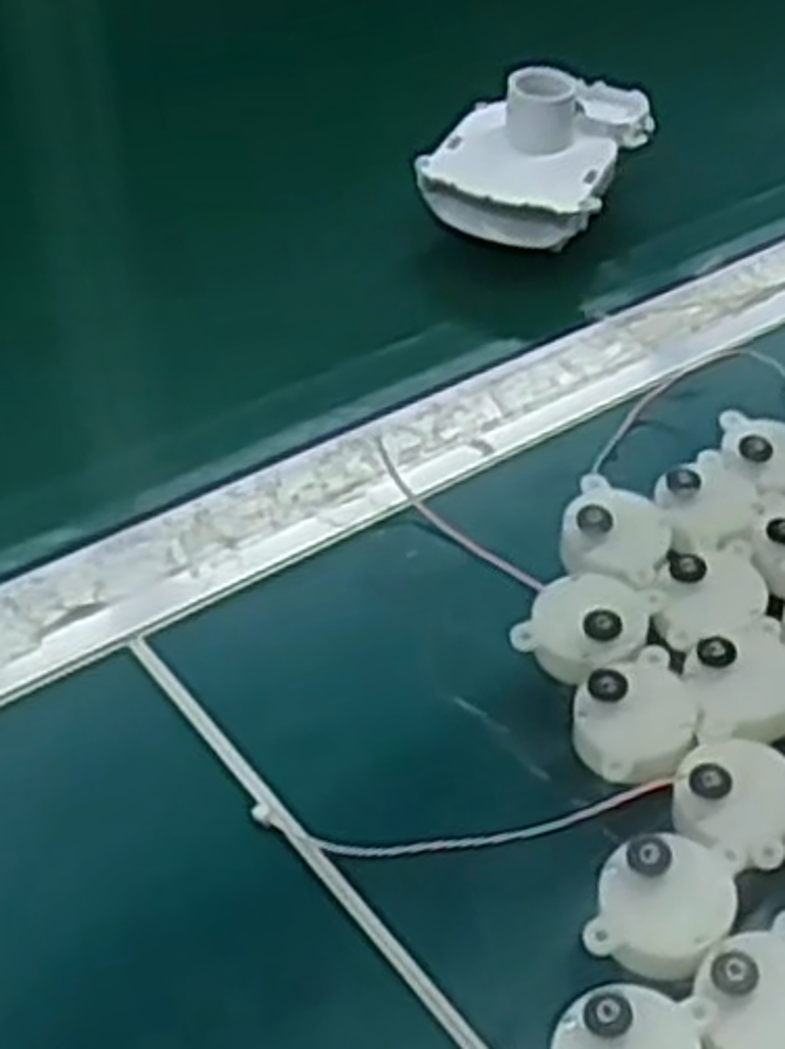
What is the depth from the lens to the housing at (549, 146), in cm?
58.2
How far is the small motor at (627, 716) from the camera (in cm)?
38.0
